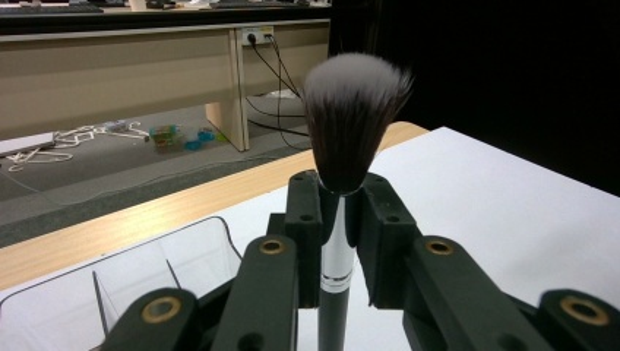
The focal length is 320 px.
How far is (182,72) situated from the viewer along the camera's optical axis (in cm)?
152.6

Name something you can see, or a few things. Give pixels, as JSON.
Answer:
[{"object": "makeup brush", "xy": [344, 167]}]

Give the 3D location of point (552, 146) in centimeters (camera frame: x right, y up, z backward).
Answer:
(73.5, 8.8, -95.6)

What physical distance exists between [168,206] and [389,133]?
0.421 m

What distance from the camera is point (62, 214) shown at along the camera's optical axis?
4.720 feet

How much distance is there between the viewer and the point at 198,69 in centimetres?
155.9

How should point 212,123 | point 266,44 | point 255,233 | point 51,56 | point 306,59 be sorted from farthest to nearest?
point 212,123 > point 306,59 > point 266,44 > point 51,56 > point 255,233

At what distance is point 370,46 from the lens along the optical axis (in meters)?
1.375

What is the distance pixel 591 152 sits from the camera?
2.888 ft

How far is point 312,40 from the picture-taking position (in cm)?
176.3

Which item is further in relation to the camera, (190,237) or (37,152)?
(37,152)

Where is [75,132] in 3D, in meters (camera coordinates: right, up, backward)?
(-1.582, 0.295, -2.122)

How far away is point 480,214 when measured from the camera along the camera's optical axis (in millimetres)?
404

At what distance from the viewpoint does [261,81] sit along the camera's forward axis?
1748mm

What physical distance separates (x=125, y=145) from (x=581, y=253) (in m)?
2.219

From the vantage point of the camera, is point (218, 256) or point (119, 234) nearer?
point (218, 256)

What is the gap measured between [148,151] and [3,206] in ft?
2.321

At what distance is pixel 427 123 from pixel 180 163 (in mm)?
1351
